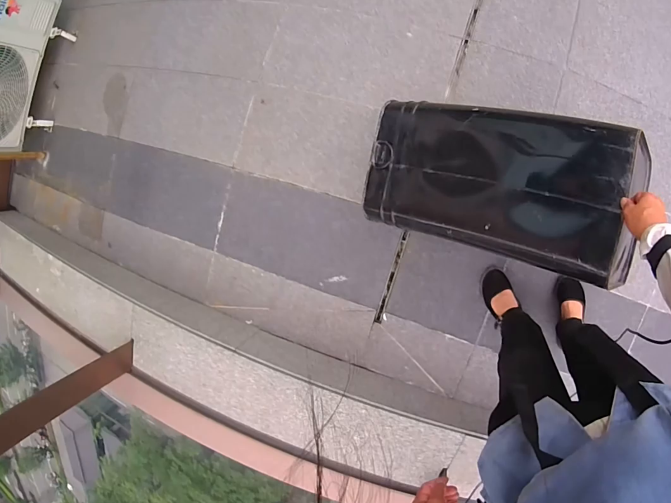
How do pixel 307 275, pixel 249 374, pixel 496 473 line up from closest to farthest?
pixel 496 473
pixel 249 374
pixel 307 275

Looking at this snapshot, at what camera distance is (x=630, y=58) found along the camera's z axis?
81.5 centimetres

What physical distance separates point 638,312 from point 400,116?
928 millimetres

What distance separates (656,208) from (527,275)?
2.101 feet

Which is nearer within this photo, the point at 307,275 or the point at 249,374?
the point at 249,374

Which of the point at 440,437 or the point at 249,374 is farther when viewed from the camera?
the point at 249,374

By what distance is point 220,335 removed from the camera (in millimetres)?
1194

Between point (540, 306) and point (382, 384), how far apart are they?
50.9cm

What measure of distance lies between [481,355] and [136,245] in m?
1.299

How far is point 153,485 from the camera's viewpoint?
7184 millimetres

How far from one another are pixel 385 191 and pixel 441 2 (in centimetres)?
67.4

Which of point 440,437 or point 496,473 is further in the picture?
point 440,437

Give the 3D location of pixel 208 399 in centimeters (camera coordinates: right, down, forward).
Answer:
(-42.1, 46.7, 114.7)

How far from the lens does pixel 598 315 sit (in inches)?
36.30

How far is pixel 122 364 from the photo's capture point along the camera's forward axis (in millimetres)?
1176

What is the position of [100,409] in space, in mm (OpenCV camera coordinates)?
(-7303, 4594, 9504)

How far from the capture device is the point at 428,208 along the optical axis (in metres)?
0.780

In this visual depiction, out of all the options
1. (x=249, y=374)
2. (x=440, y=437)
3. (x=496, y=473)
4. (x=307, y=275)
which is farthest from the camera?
(x=307, y=275)

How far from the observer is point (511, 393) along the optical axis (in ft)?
1.715

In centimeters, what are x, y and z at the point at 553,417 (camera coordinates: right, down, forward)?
(28.2, 22.0, 42.0)

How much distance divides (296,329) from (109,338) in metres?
0.701

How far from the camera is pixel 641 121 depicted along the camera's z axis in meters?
0.838

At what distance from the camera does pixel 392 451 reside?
1.026 meters
